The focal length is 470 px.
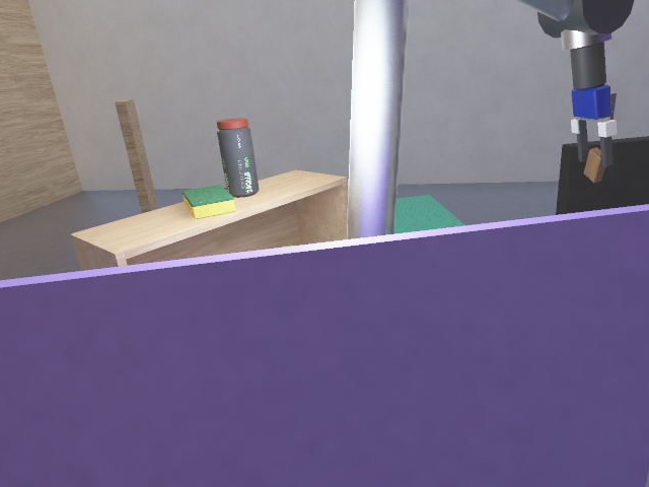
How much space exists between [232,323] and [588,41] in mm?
770

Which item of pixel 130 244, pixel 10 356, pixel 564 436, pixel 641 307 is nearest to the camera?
pixel 10 356

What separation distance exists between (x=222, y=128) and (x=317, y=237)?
0.367 meters

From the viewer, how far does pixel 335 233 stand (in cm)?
110.8

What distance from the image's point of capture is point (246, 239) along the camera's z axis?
108.2 cm

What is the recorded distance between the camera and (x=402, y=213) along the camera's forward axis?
1.517m

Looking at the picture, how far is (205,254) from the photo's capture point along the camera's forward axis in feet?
3.316

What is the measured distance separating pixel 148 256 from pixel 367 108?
0.498 m

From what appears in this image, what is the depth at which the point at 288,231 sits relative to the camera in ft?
3.835

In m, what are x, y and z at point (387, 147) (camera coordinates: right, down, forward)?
(0.102, -0.154, 0.754)

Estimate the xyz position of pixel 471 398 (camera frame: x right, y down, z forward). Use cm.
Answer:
(19.5, 20.7, 61.5)

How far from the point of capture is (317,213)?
1.127 m

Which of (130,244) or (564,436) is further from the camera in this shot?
(130,244)

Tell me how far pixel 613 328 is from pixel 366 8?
569 mm

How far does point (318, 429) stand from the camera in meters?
0.607

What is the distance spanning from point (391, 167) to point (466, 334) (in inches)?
12.38

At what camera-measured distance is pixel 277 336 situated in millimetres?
553

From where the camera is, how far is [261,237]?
3.643ft

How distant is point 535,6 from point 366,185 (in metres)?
0.428

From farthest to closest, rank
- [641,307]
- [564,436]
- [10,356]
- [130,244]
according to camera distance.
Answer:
[130,244] > [564,436] > [641,307] > [10,356]

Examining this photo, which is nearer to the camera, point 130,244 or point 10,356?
point 10,356

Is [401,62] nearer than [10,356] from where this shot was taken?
No

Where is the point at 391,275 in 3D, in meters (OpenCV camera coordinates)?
(0.078, 0.037, 0.539)
